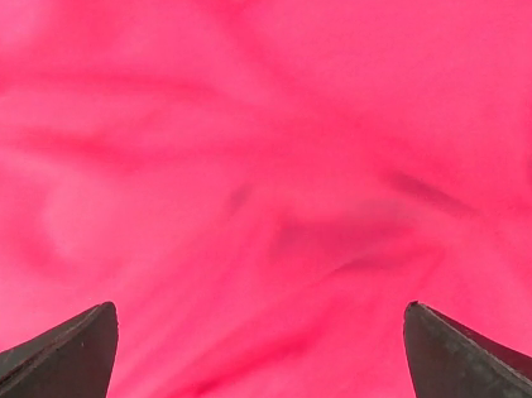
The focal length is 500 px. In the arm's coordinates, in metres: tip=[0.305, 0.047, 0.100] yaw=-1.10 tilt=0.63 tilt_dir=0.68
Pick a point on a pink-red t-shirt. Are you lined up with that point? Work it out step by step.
Pink-red t-shirt: pixel (267, 147)
Going straight down, the gripper lands at: (289, 248)
Offset right in the image ≈ -0.010 m
Offset up in the image ≈ 0.046 m
Image right, in the arm's axes = (cos(yaw), sin(yaw)) = (cos(-1.10), sin(-1.10)) = (0.454, -0.891)
Image up, in the arm's axes = (-sin(yaw), cos(yaw)) = (0.891, 0.454)
Move = offset right × image right + offset up × image up = -0.010 × (0.454, -0.891) + 0.046 × (0.891, 0.454) = (0.036, 0.030) m
New position = tip + move = (0.305, 0.047) + (0.036, 0.030) = (0.341, 0.077) m
Distance to move = √(0.036² + 0.030²) = 0.047 m
Lined up (within 0.02 m)? 0.047 ≥ 0.02, so no
